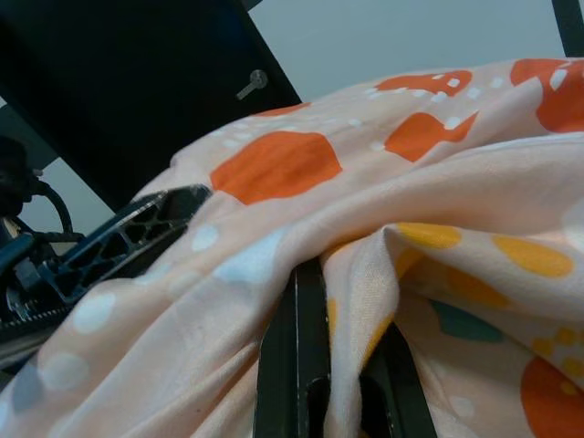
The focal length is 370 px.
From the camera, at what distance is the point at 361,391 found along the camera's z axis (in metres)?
0.066

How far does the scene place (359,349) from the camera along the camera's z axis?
0.214 ft

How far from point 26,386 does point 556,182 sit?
150mm

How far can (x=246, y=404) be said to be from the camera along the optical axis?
3.17 inches

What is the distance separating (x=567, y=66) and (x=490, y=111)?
32mm

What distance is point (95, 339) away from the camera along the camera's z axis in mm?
104

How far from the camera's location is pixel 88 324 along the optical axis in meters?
0.105

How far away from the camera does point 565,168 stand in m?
0.079

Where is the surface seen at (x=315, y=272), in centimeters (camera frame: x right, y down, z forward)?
(0.5, 1.3, 8.2)

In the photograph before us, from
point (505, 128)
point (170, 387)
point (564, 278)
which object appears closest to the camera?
point (564, 278)

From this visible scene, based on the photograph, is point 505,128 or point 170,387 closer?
point 170,387

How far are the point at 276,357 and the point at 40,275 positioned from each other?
4.46 inches

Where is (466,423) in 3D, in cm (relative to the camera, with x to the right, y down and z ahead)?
(3.8, 4.5, 8.0)

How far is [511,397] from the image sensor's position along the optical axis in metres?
0.083

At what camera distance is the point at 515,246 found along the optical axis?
6.8cm

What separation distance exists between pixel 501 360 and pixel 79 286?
0.448 ft

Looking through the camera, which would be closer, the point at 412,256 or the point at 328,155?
the point at 412,256

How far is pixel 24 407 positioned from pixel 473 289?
125 mm

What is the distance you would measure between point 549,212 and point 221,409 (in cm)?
8.4

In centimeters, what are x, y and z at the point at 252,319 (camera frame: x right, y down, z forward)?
(-0.9, 2.4, 8.5)

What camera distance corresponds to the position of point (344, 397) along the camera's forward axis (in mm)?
63

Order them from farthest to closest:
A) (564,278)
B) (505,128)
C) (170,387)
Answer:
(505,128) > (170,387) > (564,278)

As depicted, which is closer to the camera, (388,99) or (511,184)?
(511,184)
